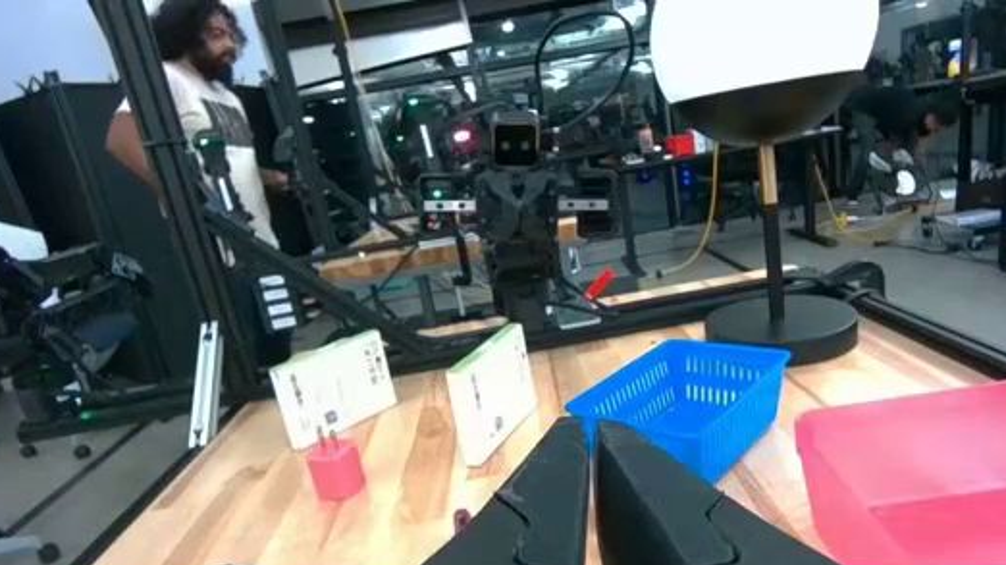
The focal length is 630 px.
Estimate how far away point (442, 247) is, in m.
1.80
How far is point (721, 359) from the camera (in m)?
0.53
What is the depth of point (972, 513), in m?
0.36
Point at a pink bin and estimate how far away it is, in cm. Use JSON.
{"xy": [987, 479], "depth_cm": 37.7}
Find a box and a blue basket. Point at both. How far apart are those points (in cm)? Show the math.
Box: at (332, 384), depth ≈ 61.9 cm
Blue basket: at (694, 392), depth ≈ 54.2 cm
Difference in the image plane ≈ 33.8 cm
Depth difference = 61.9 - 54.2 = 7.7 cm
Distance = √(difference in the image plane² + depth difference²) = √(33.8² + 7.7²) = 34.7 cm
